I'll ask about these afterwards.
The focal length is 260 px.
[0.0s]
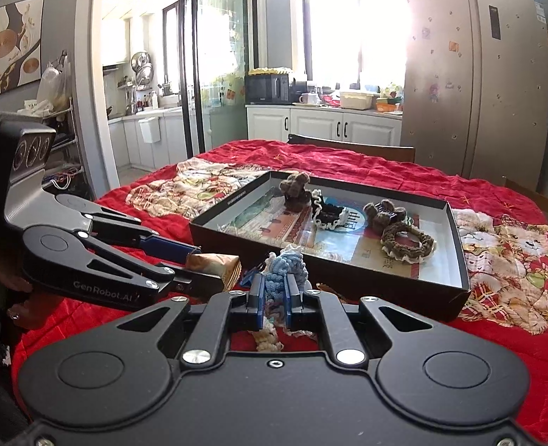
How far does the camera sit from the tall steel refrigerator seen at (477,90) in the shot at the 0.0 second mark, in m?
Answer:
0.911 meters from the camera.
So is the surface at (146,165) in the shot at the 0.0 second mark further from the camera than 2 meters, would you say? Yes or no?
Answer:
yes
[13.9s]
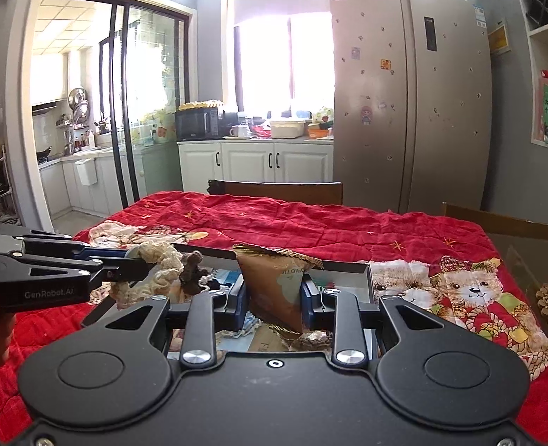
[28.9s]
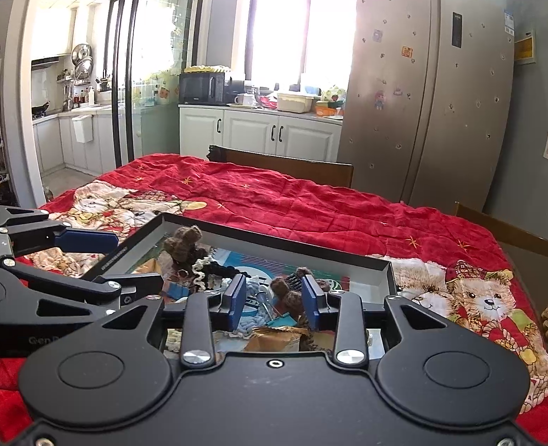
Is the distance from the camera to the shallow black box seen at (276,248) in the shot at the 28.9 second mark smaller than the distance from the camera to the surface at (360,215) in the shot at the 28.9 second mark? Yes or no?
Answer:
yes
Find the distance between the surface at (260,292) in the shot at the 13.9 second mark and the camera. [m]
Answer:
About 0.127 meters from the camera.
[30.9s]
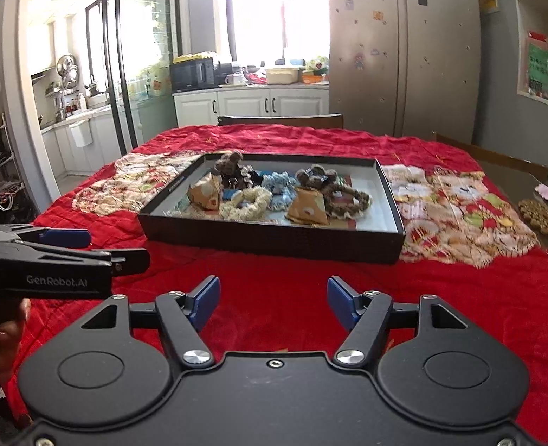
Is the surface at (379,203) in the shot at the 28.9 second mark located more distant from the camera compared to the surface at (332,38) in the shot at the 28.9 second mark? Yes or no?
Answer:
no
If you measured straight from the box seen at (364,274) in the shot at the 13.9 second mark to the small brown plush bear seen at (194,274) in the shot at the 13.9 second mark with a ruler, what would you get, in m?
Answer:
That's roughly 0.231 meters.
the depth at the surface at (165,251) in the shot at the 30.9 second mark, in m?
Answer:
0.303 meters from the camera.
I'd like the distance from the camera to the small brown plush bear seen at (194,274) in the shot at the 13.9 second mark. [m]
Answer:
The camera is 0.333 meters from the small brown plush bear seen at (194,274) in the shot at the 13.9 second mark.
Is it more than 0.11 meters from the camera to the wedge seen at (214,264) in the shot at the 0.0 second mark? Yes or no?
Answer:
yes
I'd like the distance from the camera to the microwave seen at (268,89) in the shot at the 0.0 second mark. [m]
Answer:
About 1.997 meters.
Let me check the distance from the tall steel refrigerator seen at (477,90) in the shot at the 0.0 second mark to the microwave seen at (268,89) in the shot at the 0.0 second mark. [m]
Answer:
They're about 1.609 meters apart.
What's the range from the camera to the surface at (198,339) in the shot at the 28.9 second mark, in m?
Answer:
About 0.064 meters.
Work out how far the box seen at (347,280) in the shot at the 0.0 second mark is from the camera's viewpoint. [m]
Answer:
Roughly 0.238 meters from the viewpoint.
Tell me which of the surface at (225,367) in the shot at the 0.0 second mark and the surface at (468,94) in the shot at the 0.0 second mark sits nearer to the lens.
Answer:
The nearer one is the surface at (225,367) in the shot at the 0.0 second mark.
